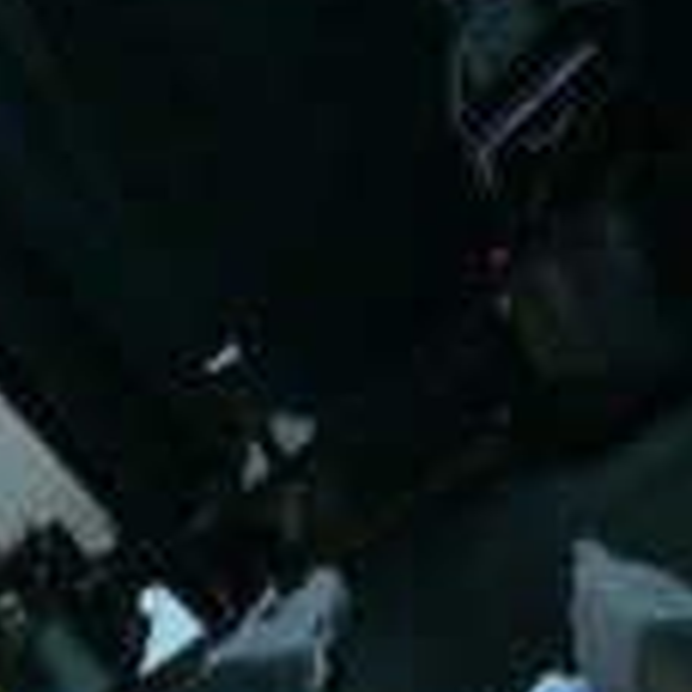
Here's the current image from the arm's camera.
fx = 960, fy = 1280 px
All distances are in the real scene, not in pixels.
From the point at (470, 446) to the point at (15, 597) it is 40 centimetres.
A string stretched from the point at (385, 506) to the point at (112, 294) would measure 32 centimetres.
From the viewpoint of this photo, the point at (324, 63) is 79 centimetres away.
The distance between the lens and the point at (191, 579) is 90 centimetres.
The z-distance from the camera to the point at (440, 276) is 84 centimetres.
The point at (385, 506) lies at roughly 73 centimetres from the camera.
Weighing the point at (112, 294) against the point at (470, 446) for camera distance, the nearer is the point at (470, 446).
